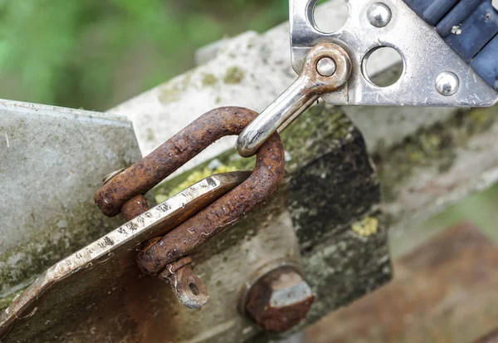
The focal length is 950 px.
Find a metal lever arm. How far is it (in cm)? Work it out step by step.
Pixel: (299, 95)
Endpoints: (238, 152), (345, 51)
Size in the image = sqrt((345 - 238)**2 + (152 - 51)**2) = 147 px
True size ~ 3.7 cm
Distance = focal length * true size / size in the image = 950 * 3.7 / 147 = 23.9 cm
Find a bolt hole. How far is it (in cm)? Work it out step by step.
Pixel: (381, 66)
Endpoints: (363, 76), (401, 56)
Size in the image = sqrt((401 - 363)**2 + (76 - 56)**2) = 43 px
True size ~ 1.4 cm
Distance = focal length * true size / size in the image = 950 * 1.4 / 43 = 30.9 cm
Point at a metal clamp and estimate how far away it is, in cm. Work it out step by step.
Pixel: (207, 218)
Endpoints: (140, 267), (256, 114)
Size in the image = sqrt((256 - 140)**2 + (267 - 114)**2) = 192 px
True size ~ 4.8 cm
Distance = focal length * true size / size in the image = 950 * 4.8 / 192 = 23.8 cm
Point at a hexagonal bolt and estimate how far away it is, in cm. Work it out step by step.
Pixel: (279, 300)
Endpoints: (254, 320), (304, 281)
Size in the image = sqrt((304 - 254)**2 + (320 - 281)**2) = 63 px
True size ~ 1.9 cm
Distance = focal length * true size / size in the image = 950 * 1.9 / 63 = 28.7 cm
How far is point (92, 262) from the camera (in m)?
0.228
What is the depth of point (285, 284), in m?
0.278
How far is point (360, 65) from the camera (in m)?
0.242
